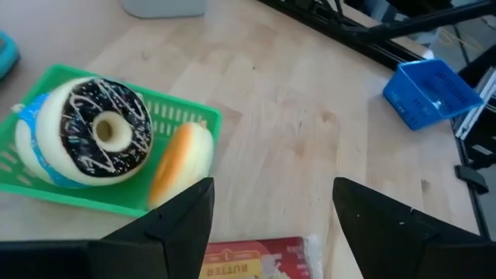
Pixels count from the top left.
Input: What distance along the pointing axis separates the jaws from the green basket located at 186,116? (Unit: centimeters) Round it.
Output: 14
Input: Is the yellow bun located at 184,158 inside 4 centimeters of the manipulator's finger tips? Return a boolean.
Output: false
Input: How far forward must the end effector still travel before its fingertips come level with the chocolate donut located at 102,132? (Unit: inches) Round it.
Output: 3
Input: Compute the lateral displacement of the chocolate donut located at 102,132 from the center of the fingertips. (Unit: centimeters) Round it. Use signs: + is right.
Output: -12
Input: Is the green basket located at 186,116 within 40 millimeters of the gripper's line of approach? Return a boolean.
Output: false
